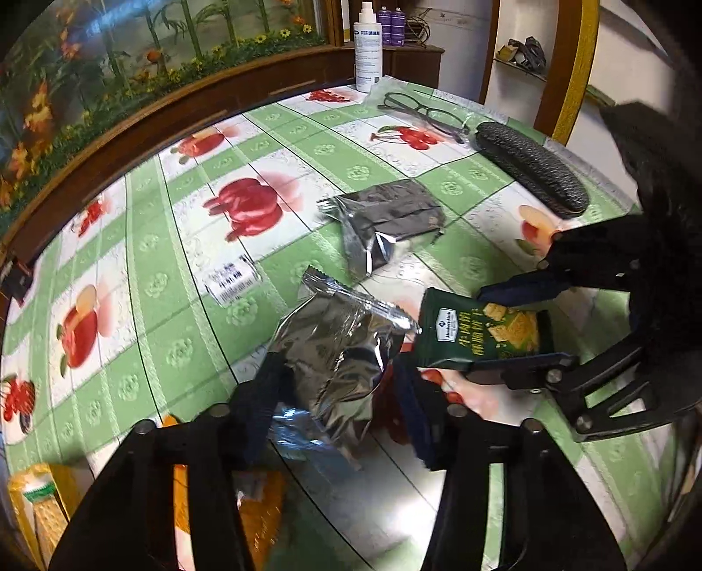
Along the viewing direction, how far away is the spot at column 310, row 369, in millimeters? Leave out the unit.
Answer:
111
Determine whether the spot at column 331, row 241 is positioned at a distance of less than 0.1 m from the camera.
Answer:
No
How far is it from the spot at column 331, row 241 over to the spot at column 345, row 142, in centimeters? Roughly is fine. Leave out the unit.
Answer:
15
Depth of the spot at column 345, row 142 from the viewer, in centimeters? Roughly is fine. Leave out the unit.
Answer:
27
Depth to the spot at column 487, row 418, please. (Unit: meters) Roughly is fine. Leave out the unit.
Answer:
0.12
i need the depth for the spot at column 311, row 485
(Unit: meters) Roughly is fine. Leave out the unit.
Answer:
0.11
